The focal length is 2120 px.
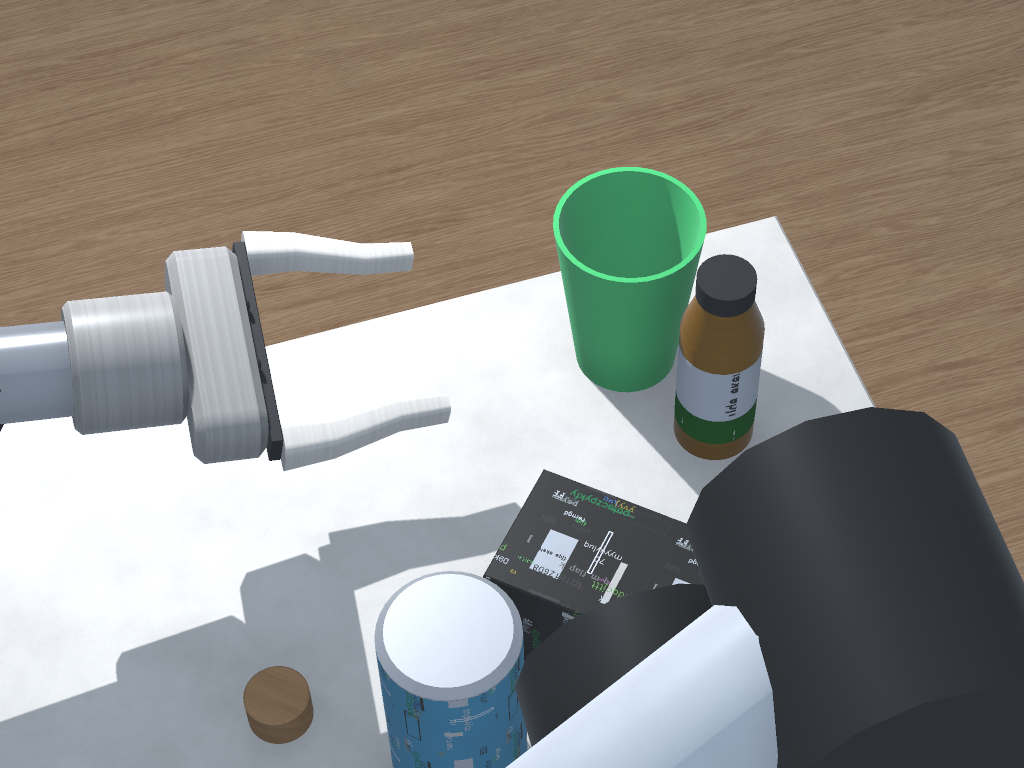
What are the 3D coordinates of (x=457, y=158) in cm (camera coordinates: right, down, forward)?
(-6.1, -25.3, 237.2)

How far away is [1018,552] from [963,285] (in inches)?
13.17

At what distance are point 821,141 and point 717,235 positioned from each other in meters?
1.180

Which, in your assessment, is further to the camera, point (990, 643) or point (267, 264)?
point (267, 264)

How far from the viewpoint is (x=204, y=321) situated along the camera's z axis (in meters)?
1.014

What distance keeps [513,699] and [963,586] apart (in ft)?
0.929

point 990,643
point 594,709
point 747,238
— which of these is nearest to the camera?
point 990,643

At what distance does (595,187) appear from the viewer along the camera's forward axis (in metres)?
1.120

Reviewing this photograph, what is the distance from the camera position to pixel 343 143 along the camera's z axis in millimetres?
2390

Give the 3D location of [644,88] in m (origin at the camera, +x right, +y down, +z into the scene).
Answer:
(0.152, -0.339, 2.431)

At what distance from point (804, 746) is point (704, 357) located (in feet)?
1.236

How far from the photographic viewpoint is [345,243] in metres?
1.063

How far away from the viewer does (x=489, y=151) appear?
2377 millimetres

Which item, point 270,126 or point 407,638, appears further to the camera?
point 270,126

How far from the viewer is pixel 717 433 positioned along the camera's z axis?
3.664 feet

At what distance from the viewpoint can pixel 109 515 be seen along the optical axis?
1124 mm

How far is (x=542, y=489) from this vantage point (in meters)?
1.033

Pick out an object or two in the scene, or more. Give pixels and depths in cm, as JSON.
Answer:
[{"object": "cup", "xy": [628, 243], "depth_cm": 115.5}, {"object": "cylinder", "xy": [278, 704], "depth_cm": 103.0}]
